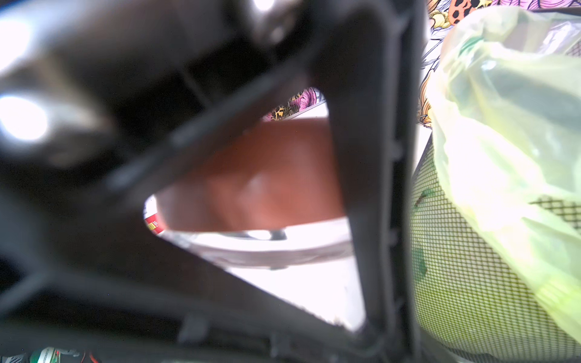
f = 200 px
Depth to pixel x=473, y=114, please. Roughly 100 mm from the viewpoint.
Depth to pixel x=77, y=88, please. Roughly 26 mm from the viewpoint.
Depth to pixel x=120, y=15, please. Roughly 25 mm from the viewpoint.
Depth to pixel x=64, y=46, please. Roughly 24 mm from the viewpoint.
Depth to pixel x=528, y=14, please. Roughly 159 mm from the viewpoint.
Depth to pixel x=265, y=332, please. Roughly 45 mm from the viewpoint.
